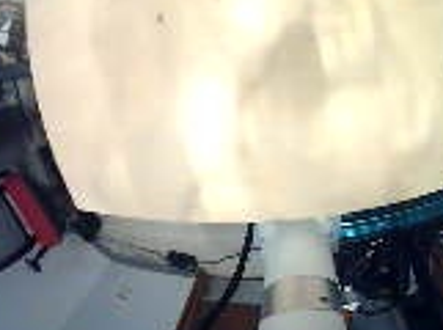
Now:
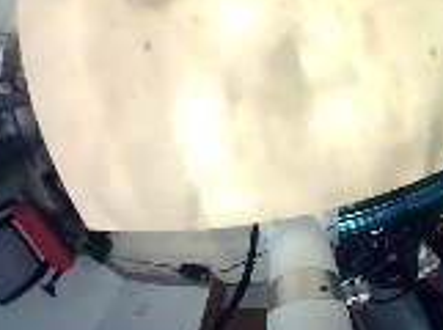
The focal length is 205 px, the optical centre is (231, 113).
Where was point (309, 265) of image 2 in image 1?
[309, 272]
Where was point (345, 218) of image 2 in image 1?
[345, 225]
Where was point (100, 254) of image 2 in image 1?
[88, 233]
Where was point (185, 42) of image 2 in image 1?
[202, 20]
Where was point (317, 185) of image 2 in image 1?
[324, 187]
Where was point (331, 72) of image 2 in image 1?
[354, 69]
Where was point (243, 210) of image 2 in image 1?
[244, 206]
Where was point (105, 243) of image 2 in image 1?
[95, 222]
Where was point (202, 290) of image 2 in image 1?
[187, 278]
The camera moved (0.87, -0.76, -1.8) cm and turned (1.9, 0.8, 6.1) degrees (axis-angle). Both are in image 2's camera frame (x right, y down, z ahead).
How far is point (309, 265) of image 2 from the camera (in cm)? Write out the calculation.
Match in image 1: (309, 272)
Lens distortion: too large to triangulate
Depth by eye ≈ 21.1 cm
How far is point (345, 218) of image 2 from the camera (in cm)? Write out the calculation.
Match in image 1: (345, 225)
Lens distortion: too large to triangulate
Depth by eye ≈ 32.0 cm
